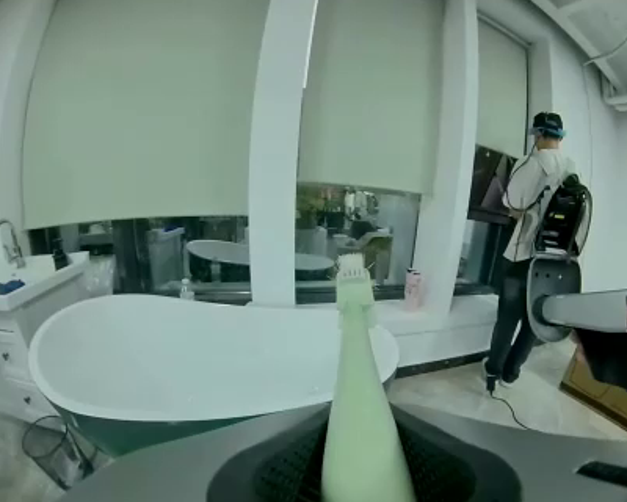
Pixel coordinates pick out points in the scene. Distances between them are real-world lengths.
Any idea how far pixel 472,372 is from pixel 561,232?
1.051 meters

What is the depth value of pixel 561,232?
0.798 meters

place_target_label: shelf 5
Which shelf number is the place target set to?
The place target is shelf 5.

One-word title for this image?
Bathroom

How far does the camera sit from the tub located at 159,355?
0.893 meters

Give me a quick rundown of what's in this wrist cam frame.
The gripper is holding a pale green brush with light bristles in what looks like a bathroom setup, with a freestanding tub behind it and a white sink cabinet on the left. Large windows with pale roller blinds run along the back. A person in a dark cap and a backpack-like rig stands on the right, facing away.

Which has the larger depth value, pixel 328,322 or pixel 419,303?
pixel 419,303

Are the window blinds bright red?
No, they're a pale grey-green.

